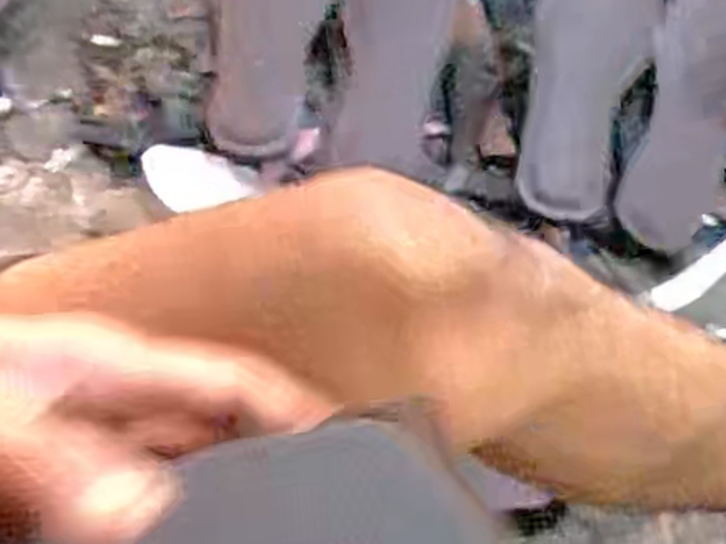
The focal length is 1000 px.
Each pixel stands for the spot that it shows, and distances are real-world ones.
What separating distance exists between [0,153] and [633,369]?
0.564 metres

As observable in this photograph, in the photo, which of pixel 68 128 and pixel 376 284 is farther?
pixel 68 128

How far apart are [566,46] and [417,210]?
518 mm

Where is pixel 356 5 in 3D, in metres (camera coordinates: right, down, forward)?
(-0.004, -0.215, 0.824)

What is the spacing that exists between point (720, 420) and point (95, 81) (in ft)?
1.859

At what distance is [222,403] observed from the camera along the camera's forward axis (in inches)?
11.60

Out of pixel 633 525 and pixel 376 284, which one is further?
pixel 633 525

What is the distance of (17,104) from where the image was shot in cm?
80.1

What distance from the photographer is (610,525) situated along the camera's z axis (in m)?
0.624

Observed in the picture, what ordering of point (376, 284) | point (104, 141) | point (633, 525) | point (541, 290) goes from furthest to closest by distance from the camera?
point (104, 141), point (633, 525), point (541, 290), point (376, 284)

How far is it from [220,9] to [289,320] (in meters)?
0.592

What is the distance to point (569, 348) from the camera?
0.357 meters

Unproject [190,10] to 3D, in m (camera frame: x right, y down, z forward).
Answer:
(-0.139, -0.212, 0.841)

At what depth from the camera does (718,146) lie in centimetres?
77.8

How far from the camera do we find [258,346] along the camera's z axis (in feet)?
0.983

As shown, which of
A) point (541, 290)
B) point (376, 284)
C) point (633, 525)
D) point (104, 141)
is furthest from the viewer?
point (104, 141)

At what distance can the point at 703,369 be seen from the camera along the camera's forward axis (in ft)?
1.382

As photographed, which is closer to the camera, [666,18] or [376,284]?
[376,284]

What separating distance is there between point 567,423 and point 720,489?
0.146m

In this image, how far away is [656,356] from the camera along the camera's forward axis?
0.394 meters

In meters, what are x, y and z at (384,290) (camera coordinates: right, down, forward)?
(0.007, 0.006, 0.310)

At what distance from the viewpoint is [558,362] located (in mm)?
354

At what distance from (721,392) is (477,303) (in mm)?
166
